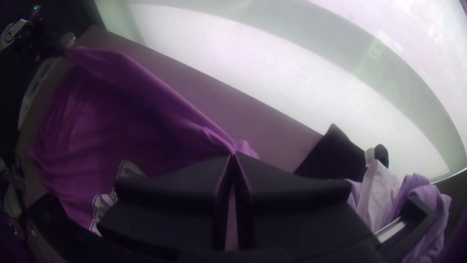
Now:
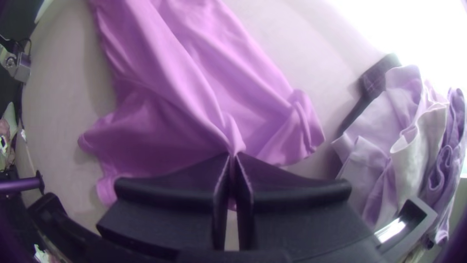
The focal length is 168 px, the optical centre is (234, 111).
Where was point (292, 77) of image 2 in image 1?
hidden
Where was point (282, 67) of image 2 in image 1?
hidden
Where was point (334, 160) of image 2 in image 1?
out of view
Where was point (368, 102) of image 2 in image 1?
hidden
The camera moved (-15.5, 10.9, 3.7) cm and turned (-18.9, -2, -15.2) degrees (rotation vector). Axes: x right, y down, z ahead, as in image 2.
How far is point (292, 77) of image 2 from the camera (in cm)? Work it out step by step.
In image 1: hidden, so can't triangulate
Estimated depth ~ 18.6 cm
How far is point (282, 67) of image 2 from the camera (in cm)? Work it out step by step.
In image 1: hidden, so can't triangulate
Estimated depth ~ 18.7 cm
